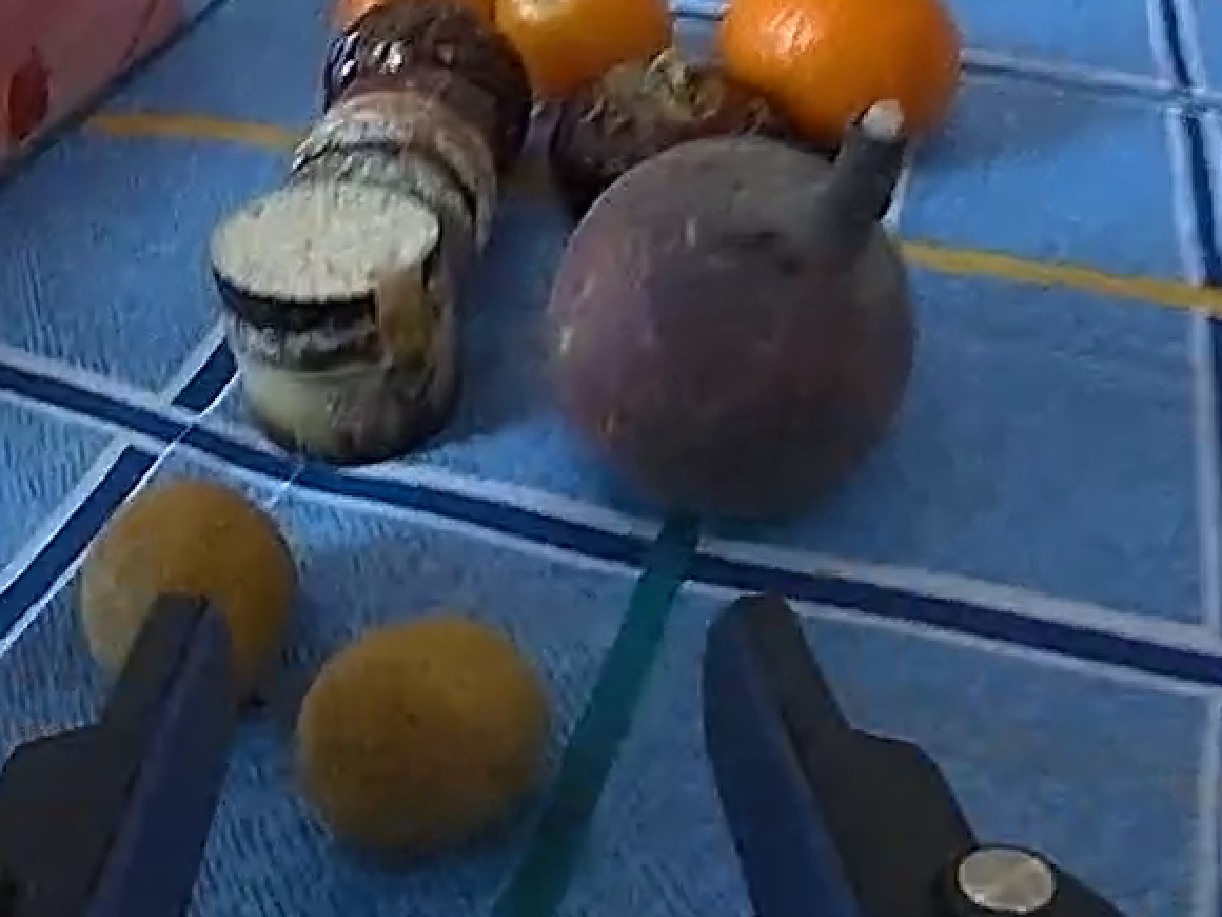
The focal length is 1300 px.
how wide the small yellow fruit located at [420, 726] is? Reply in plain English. The width of the small yellow fruit located at [420, 726] is 28 millimetres.
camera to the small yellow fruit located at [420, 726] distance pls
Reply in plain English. The small yellow fruit located at [420, 726] has a depth from the camera of 126 millimetres.
